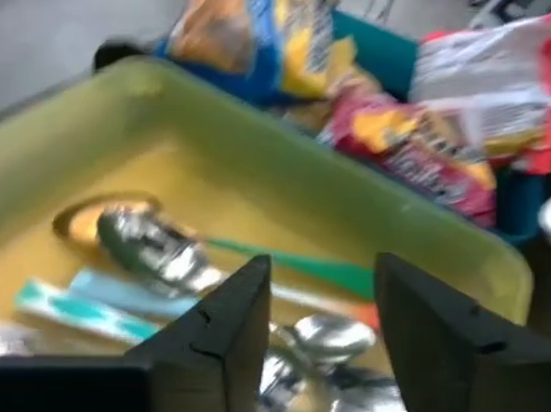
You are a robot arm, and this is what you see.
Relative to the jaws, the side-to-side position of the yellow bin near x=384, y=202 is four centimetres right.
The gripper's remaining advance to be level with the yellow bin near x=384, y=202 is eleven centimetres.
